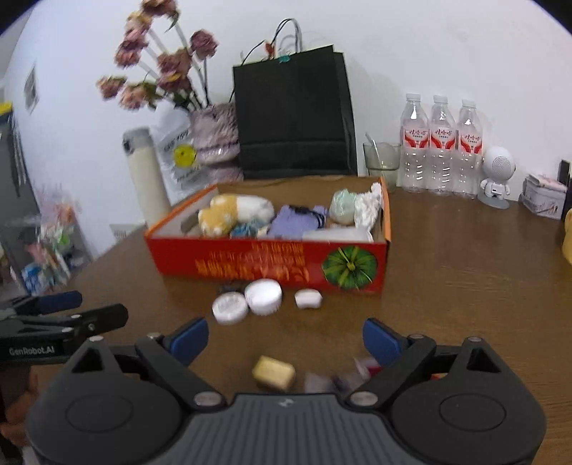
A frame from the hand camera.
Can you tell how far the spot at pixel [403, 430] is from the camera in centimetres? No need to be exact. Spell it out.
four centimetres
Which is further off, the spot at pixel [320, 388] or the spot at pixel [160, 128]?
the spot at pixel [160, 128]
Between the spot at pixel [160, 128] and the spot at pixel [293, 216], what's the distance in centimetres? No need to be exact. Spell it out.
sixty-three centimetres
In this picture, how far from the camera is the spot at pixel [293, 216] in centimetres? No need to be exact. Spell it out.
forty-six centimetres
